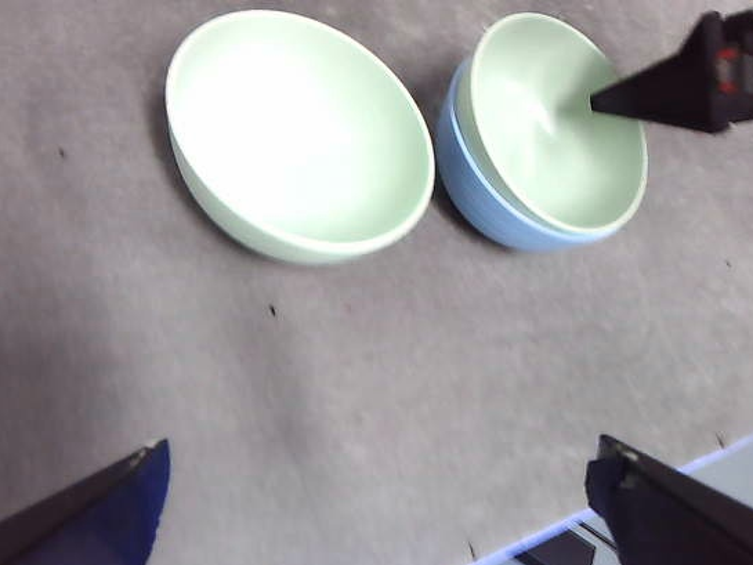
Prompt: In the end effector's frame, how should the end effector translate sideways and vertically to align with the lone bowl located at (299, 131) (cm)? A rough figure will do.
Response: left: 5 cm, then up: 5 cm

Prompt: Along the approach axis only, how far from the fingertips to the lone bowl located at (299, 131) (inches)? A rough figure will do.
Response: 10 in

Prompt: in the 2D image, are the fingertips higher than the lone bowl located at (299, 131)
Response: no

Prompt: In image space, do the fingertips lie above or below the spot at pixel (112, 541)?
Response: above

